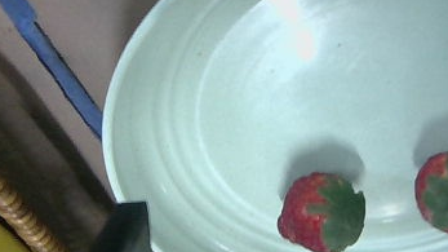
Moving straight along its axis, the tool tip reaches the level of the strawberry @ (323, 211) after 7.0 cm.
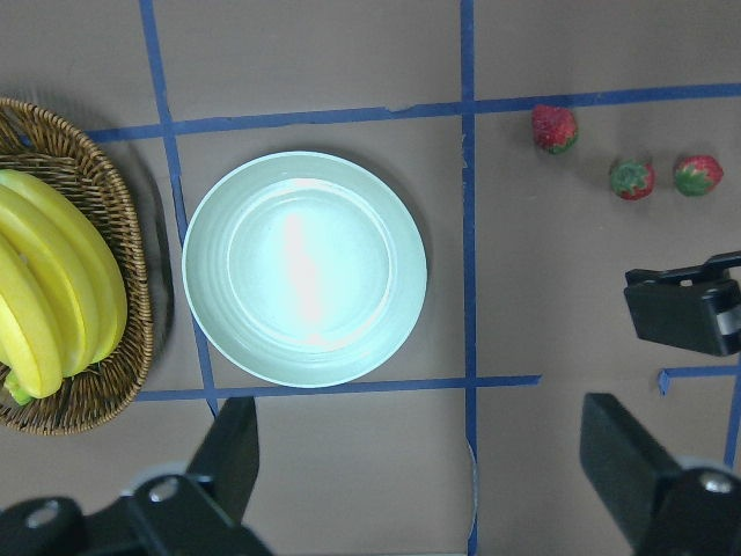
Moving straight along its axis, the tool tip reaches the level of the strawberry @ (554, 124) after 26.6 cm.
